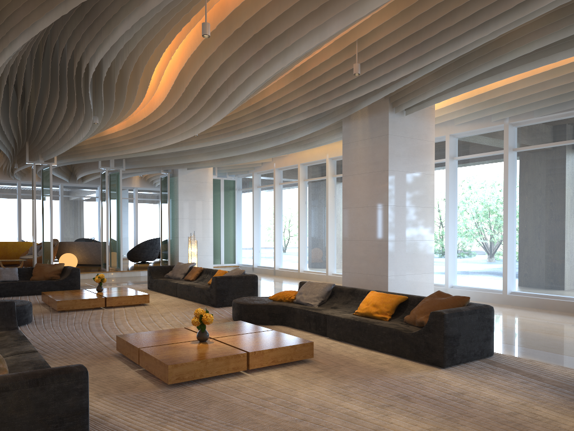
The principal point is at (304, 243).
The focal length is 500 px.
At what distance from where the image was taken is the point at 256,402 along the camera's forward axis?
4021 mm

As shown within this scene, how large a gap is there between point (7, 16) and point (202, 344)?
4.16 m

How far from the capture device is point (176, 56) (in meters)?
8.05

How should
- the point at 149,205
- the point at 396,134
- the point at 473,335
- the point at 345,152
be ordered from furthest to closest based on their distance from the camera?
the point at 149,205 > the point at 345,152 > the point at 396,134 > the point at 473,335

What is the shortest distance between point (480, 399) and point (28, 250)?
17691 mm

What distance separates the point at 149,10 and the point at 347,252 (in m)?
5.96

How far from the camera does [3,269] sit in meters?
11.1

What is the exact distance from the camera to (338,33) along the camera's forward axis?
19.4 ft

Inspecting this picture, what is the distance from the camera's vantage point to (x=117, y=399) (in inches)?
161

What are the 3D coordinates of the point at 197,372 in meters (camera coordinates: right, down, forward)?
(-0.97, 1.17, 4.51)

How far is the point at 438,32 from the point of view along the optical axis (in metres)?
5.84

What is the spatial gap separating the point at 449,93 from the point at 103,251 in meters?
12.3

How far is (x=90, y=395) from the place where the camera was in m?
4.21

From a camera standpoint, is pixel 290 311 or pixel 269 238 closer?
pixel 290 311

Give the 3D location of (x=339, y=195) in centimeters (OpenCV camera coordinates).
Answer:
(100, -136, 1394)

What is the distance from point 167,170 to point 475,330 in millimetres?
14001

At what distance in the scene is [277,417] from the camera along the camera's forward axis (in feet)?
12.2

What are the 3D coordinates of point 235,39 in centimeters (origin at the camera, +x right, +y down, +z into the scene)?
(-90, -266, 646)

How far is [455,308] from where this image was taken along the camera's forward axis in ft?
17.1

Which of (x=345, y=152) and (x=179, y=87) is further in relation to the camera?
(x=345, y=152)

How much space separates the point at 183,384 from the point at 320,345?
2.03 m

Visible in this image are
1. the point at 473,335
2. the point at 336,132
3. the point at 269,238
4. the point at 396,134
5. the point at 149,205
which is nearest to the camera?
the point at 473,335

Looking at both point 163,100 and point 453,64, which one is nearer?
point 453,64
